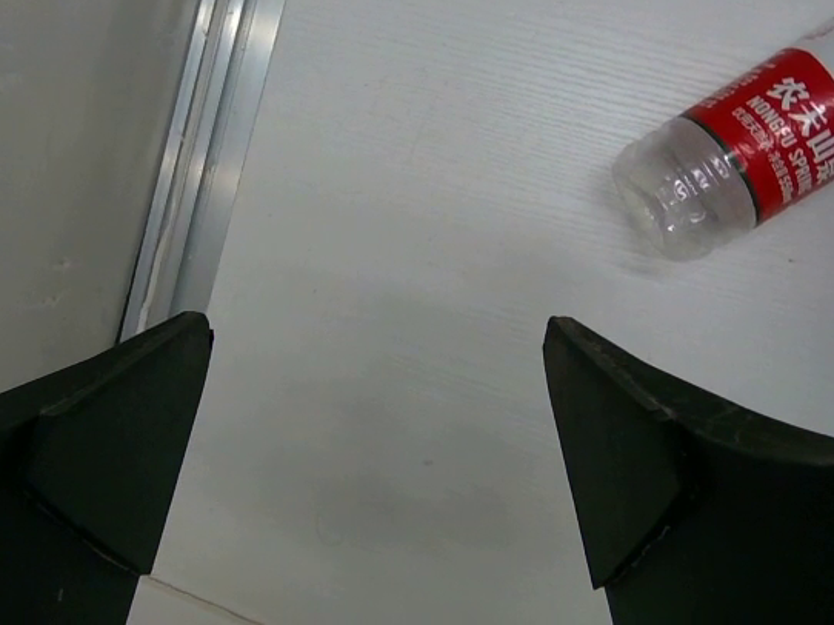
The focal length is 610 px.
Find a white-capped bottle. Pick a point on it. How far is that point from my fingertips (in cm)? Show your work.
Where the fingertips would meet: at (372, 329), depth ≈ 14.9 cm
White-capped bottle: at (803, 117), depth ≈ 24.3 cm
Ahead = object depth − fingertip depth = 24.3 − 14.9 = 9.4 cm
Right of the fingertips ≈ 17.2 cm
Down from the fingertips ≈ -7.5 cm
Total distance = √(ahead² + right² + down²) = √(9.4² + 17.2² + (-7.5)²) = 21.0 cm
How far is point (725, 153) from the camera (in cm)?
25.0
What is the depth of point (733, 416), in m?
0.084
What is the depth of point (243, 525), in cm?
36.6
